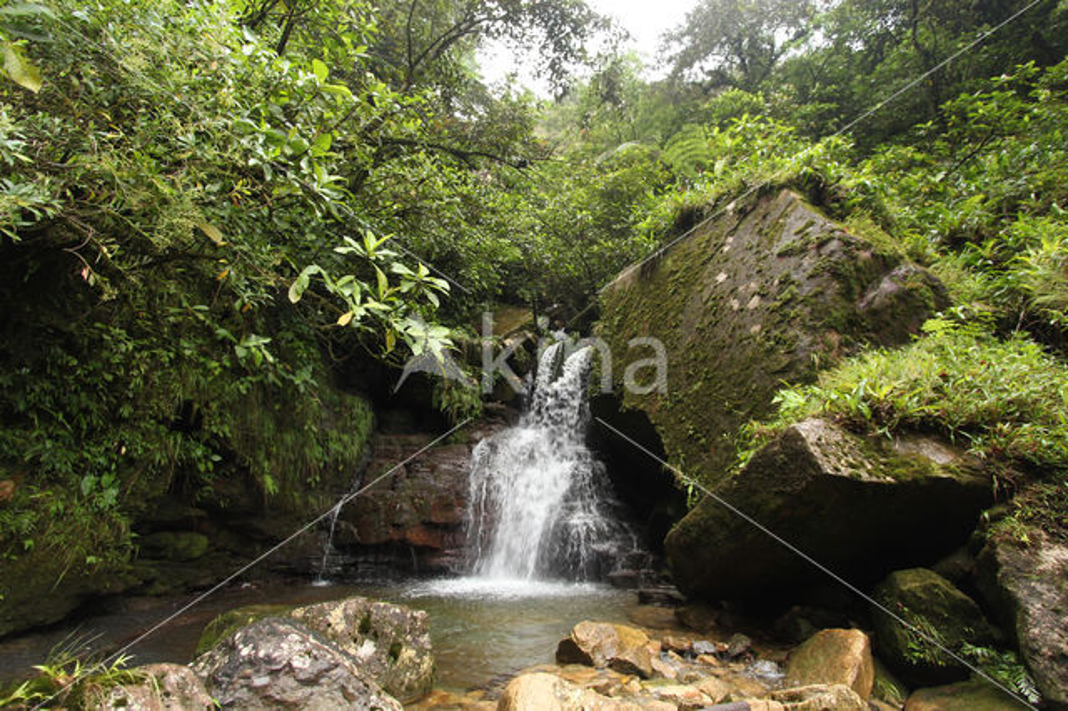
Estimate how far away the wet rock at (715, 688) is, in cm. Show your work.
Edge pixels: (699, 689), (732, 690)
Real size: about 18.4 cm
Apparent size = sqrt((732 - 699)^2 + (690 - 689)^2) = 33 px
Focal length: about 490 px
Depth = focal length * real size / apparent size = 490 * 18.4 / 33 = 273.2 cm
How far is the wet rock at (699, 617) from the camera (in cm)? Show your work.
Edge pixels: (675, 614), (717, 622)
Real size: about 34.4 cm
Apparent size = sqrt((717 - 675)^2 + (622 - 614)^2) = 43 px
Depth = focal length * real size / apparent size = 490 * 34.4 / 43 = 392.0 cm
